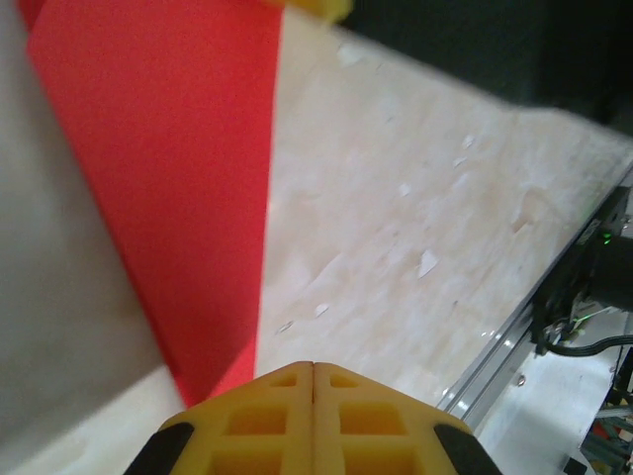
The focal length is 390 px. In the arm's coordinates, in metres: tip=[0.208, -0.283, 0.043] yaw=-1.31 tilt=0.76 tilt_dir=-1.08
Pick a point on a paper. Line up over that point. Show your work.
Paper: at (177, 198)
Where the gripper would land: (247, 336)
Offset right in the image ≈ -0.018 m
Offset up in the image ≈ 0.043 m
Image right, in the arm's axes = (cos(yaw), sin(yaw)) = (cos(-1.31), sin(-1.31)) = (0.258, -0.966)
Image up, in the arm's axes = (-sin(yaw), cos(yaw)) = (0.966, 0.258)
Move = offset right * image right + offset up * image up = -0.018 * (0.258, -0.966) + 0.043 * (0.966, 0.258) = (0.037, 0.028) m
Goal = tip + move = (0.208, -0.283) + (0.037, 0.028) = (0.245, -0.255) m
Length of the move = sqrt(0.037^2 + 0.028^2) = 0.046 m
Lined up before moving (within 0.02 m)? 0.046 >= 0.02, so no
